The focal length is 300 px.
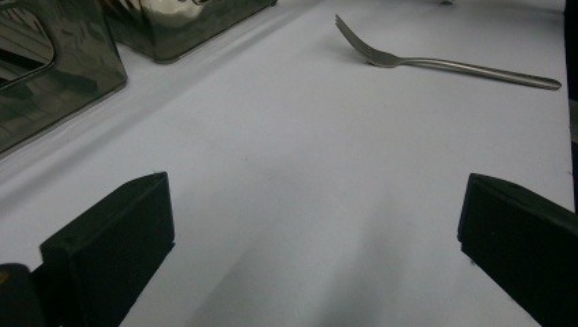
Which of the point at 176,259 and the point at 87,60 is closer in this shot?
the point at 176,259

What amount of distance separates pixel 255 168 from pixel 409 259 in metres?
0.088

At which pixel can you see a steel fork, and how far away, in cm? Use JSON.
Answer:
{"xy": [450, 66], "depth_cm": 23.8}

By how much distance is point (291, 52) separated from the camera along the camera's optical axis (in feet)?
0.774

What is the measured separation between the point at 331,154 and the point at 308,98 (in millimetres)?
50

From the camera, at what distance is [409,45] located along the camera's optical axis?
26.1 cm

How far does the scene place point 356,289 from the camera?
12.4 cm

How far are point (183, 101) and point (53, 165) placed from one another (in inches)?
3.03

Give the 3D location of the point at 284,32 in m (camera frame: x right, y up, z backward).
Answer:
(-0.004, 0.114, -0.256)

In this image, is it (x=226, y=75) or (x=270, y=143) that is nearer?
(x=270, y=143)

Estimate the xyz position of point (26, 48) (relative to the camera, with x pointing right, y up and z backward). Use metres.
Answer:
(-0.121, 0.053, -0.136)

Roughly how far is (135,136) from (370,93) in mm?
155

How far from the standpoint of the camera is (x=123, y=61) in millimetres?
208

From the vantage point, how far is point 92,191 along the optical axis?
0.142m

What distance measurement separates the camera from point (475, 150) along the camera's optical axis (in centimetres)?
18.4

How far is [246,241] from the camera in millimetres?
133

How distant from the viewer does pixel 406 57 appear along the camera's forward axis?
24.1cm

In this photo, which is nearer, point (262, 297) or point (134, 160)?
point (262, 297)
